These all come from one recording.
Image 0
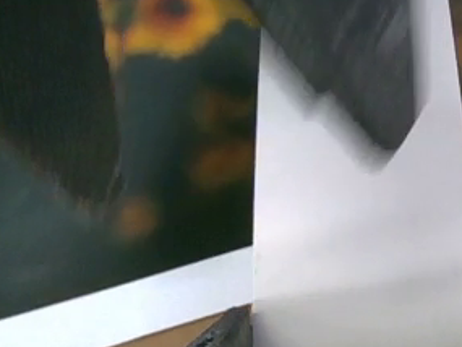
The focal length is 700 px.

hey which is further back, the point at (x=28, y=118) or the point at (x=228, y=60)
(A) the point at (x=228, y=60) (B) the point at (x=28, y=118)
A
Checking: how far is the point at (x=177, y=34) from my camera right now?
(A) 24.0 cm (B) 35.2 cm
A
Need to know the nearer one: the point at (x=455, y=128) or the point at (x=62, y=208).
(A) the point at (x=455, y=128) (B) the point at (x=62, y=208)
A
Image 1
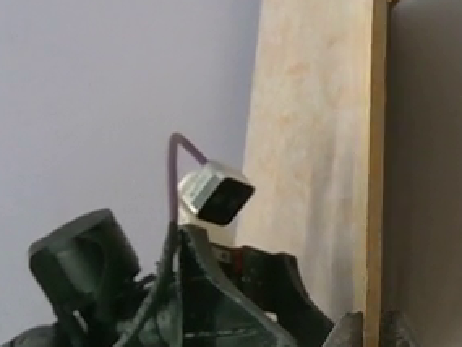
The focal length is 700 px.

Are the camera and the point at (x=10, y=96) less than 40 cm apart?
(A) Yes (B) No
B
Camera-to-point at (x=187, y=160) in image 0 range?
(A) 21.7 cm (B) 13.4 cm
A
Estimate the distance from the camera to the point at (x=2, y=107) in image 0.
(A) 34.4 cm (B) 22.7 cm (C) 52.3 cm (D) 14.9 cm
D
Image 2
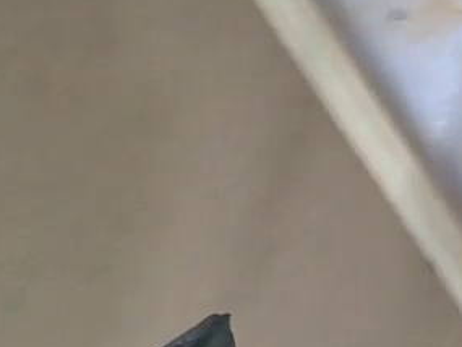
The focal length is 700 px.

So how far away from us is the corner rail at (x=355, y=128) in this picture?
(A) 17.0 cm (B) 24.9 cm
B
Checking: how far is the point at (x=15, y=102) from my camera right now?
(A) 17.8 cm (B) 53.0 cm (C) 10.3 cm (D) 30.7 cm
D
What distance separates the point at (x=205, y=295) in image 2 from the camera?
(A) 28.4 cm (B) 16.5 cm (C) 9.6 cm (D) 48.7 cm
A
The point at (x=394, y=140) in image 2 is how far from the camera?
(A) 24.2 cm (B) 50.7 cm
A
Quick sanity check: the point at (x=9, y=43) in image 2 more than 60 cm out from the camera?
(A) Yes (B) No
B
